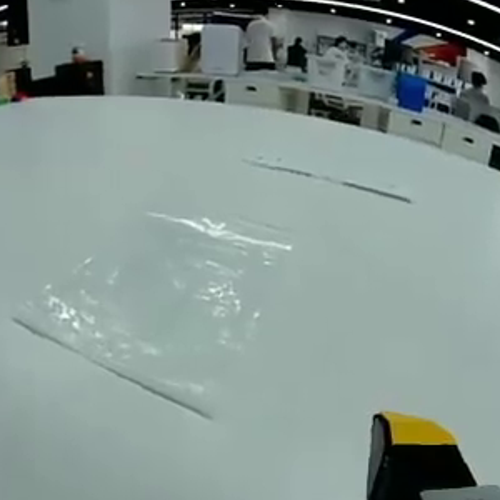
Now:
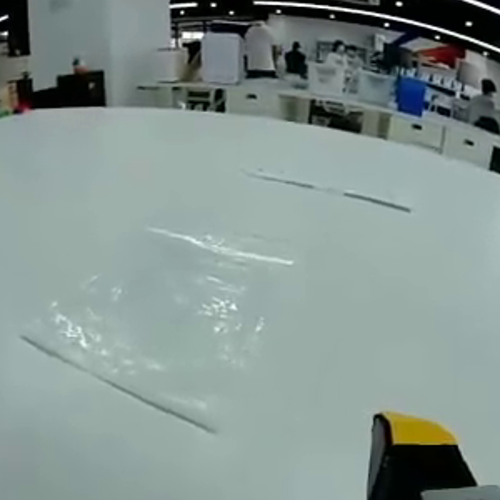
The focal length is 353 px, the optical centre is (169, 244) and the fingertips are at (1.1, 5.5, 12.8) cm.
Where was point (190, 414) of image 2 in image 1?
[187, 399]
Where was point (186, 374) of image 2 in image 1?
[182, 359]
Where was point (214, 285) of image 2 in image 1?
[212, 269]
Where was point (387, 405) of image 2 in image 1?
[386, 404]
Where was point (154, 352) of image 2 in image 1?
[151, 337]
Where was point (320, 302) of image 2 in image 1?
[319, 289]
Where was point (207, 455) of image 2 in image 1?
[203, 443]
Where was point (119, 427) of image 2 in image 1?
[113, 412]
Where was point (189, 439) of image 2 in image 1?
[185, 426]
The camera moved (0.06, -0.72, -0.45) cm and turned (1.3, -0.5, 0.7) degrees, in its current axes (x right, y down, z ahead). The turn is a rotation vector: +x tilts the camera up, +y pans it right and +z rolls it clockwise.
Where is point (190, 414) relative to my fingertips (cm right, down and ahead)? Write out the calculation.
In image 1: (187, 399)
Lens distortion: too large to triangulate
Estimated depth ≈ 20.3 cm
Right of the camera ≈ 1.3 cm
Down from the camera ≈ 10.6 cm
Offset = (right, down, depth) - fingertips = (1.3, 10.6, 20.3) - (1.1, 5.5, 12.8) = (0.2, 5.1, 7.5) cm
Between the fingers? no
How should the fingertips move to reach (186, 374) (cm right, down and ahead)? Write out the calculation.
In image 1: (182, 359)
Lens distortion: small
Without the rotation = (182, 359) rotated by (-1.3, 0.5, -0.7) degrees = (187, 368)
Disparity in y = 368 - 374 = -6 px, too small to triangulate
Estimated depth ≈ 23.1 cm
Right of the camera ≈ 1.1 cm
Down from the camera ≈ 9.0 cm
Offset = (right, down, depth) - fingertips = (1.1, 9.0, 23.1) - (1.1, 5.5, 12.8) = (0.0, 3.5, 10.3) cm
Between the fingers? no
